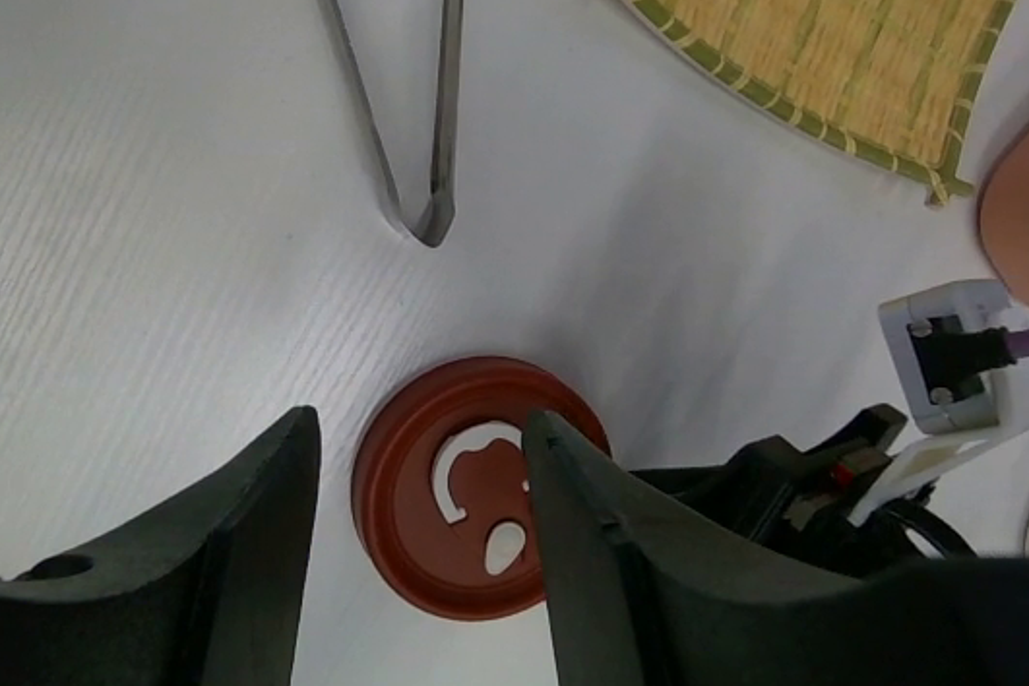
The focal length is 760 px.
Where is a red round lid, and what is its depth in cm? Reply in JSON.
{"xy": [440, 479], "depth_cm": 30.9}
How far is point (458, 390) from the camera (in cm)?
30.5
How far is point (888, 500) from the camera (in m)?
0.226
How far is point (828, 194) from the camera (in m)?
0.357
